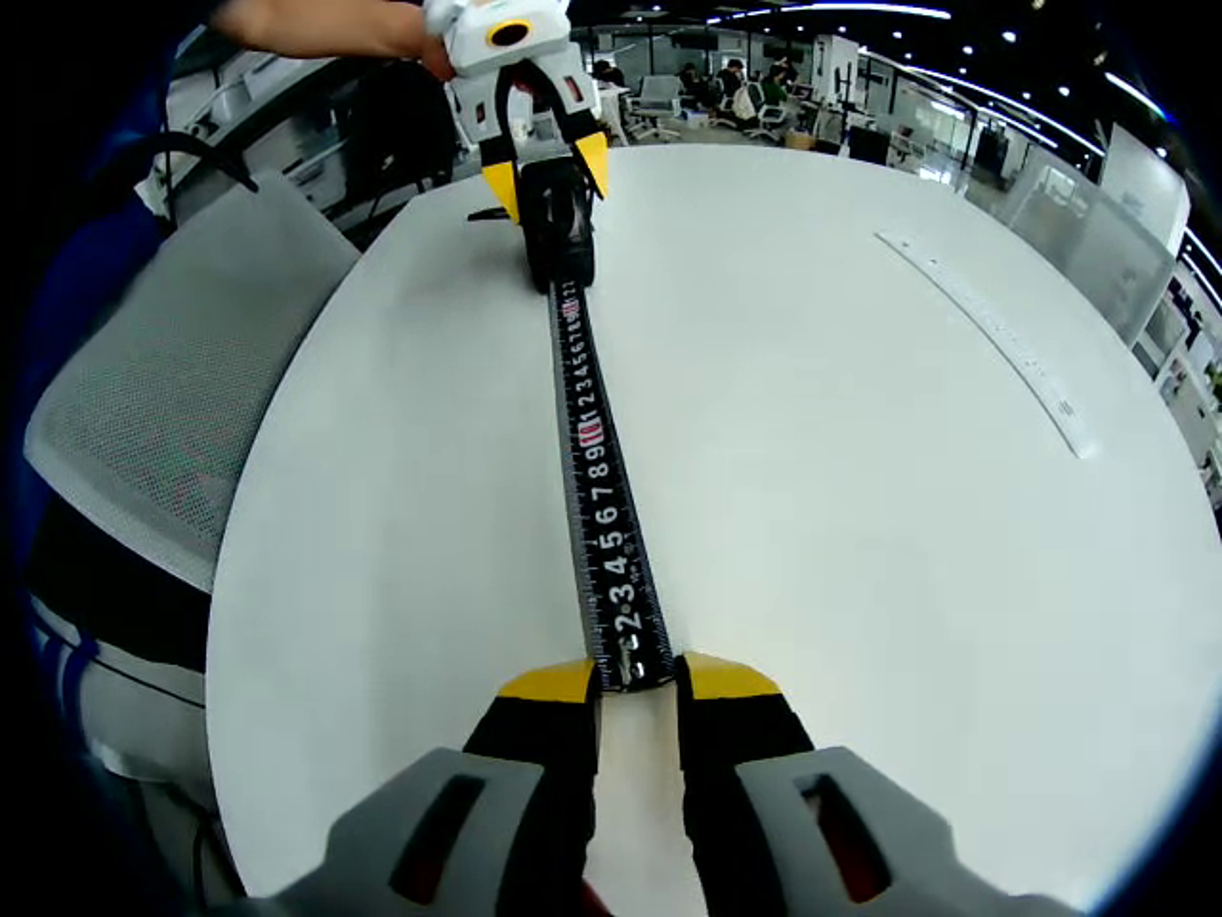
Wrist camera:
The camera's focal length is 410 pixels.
<question>Does the tape measure fit in 5 cm of space side to side?</question>
<answer>yes</answer>
<question>What's the distance to the tape measure from the camera position? No need to be exact.</question>
<answer>12 cm</answer>
